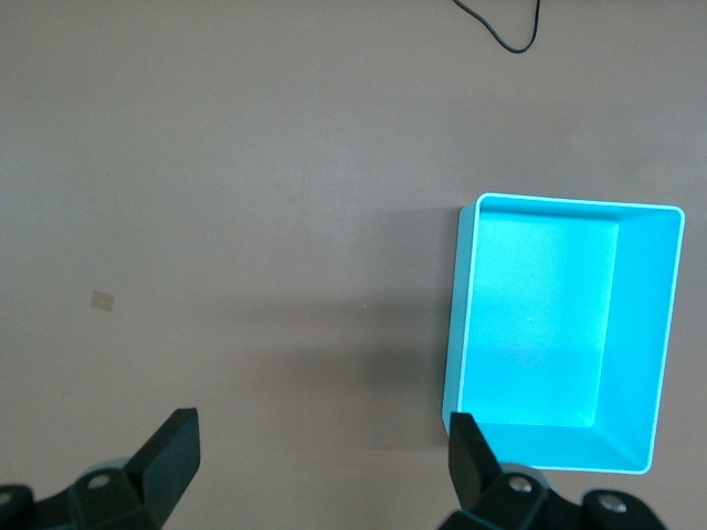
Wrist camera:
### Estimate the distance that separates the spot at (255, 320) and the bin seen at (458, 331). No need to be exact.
268 mm.

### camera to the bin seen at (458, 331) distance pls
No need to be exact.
522 mm.

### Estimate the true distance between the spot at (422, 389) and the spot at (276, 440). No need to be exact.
216 mm.

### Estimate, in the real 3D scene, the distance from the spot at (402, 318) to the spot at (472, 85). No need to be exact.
324 mm.

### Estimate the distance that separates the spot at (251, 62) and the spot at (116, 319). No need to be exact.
387 mm.

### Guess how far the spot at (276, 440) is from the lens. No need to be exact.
595 mm.

